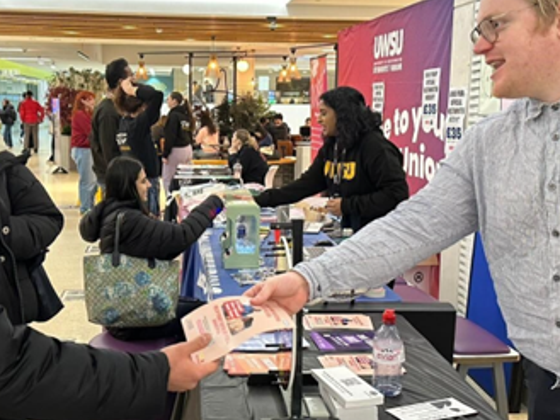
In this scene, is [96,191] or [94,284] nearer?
[94,284]

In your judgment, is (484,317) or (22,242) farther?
(484,317)

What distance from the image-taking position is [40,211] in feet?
7.38

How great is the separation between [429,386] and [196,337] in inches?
31.1

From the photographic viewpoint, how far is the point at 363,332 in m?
2.15

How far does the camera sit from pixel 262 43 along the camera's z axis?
15.4 meters

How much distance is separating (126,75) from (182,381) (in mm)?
4928

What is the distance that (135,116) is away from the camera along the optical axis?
5.88 m

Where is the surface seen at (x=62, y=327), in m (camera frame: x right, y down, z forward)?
(-1.47, 0.79, 4.21)

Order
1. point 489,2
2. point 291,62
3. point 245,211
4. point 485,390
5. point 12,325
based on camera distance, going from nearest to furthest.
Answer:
point 12,325
point 489,2
point 245,211
point 485,390
point 291,62

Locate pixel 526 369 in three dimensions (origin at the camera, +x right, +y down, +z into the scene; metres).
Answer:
(0.60, 0.39, 1.62)

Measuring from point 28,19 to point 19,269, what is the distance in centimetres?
979

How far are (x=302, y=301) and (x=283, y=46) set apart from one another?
53.5 feet

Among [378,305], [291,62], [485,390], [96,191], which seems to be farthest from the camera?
[291,62]

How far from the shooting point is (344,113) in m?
3.67

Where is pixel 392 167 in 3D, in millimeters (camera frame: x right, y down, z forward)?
(622, -238, 3598)

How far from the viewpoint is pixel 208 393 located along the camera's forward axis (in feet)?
5.51

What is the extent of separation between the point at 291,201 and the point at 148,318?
1.76 metres

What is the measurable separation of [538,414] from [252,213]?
66.1 inches

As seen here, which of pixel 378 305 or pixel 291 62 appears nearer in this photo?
pixel 378 305

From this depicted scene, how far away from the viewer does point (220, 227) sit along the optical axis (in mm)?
3891

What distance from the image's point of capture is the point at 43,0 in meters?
8.90

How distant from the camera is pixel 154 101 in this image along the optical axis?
5848 millimetres
